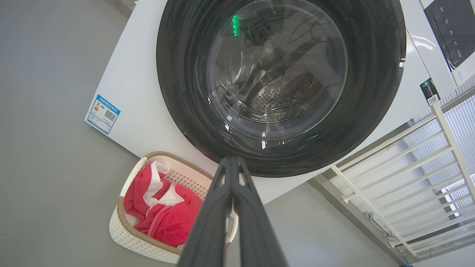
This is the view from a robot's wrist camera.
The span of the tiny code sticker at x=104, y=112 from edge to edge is 6.8 cm.
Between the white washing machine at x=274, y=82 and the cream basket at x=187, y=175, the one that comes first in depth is the white washing machine.
